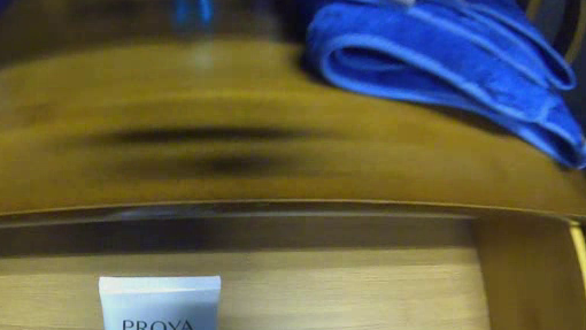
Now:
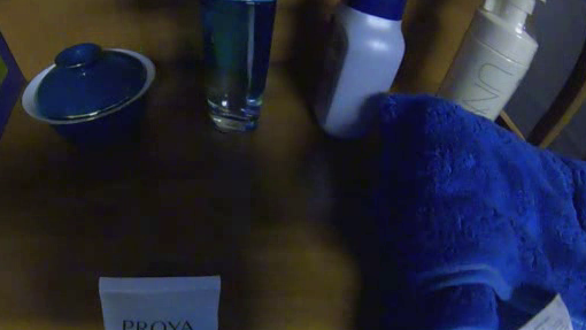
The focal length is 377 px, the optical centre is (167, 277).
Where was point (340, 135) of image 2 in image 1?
out of view
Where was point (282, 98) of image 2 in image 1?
out of view
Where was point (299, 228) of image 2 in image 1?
[233, 11]
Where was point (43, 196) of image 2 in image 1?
[40, 18]
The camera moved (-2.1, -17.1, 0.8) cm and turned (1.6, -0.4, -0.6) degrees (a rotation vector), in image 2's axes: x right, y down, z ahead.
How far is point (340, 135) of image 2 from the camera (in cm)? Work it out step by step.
In image 1: out of view, so can't triangulate
Depth ≈ 20.1 cm
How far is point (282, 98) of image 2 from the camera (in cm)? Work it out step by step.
In image 1: out of view, so can't triangulate
Depth ≈ 22.4 cm
